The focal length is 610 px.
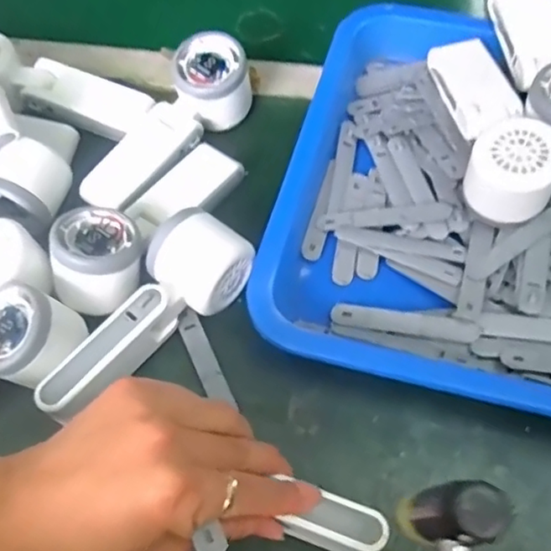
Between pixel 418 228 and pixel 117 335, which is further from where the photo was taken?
pixel 418 228

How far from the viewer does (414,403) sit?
15.43 inches

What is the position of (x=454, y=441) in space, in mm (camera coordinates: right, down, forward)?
(111, 103, 378)

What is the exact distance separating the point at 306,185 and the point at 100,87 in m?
0.18

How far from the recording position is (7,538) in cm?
26.0

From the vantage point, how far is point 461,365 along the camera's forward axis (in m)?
0.39

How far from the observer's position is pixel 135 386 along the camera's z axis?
29.5 cm

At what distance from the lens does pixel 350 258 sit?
0.44 metres

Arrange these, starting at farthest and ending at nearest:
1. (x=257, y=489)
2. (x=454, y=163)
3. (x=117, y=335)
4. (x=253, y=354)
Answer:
(x=454, y=163) > (x=253, y=354) > (x=117, y=335) > (x=257, y=489)

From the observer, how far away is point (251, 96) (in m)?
0.52

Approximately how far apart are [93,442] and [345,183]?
0.28 metres

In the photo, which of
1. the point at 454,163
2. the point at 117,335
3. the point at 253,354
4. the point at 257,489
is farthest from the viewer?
the point at 454,163

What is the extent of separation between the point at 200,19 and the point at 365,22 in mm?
543

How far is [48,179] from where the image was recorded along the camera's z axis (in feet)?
1.49

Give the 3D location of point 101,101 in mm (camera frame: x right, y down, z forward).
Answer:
(-139, -138, 492)

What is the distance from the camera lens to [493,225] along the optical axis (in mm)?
449

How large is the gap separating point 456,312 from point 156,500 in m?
0.24

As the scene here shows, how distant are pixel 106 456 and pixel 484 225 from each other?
0.31 meters

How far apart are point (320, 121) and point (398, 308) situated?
154 mm

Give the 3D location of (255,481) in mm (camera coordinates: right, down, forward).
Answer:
(-10, 103, 299)

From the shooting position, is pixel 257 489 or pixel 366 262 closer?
pixel 257 489

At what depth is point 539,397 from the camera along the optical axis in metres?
0.37

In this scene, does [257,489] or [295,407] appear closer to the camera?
[257,489]
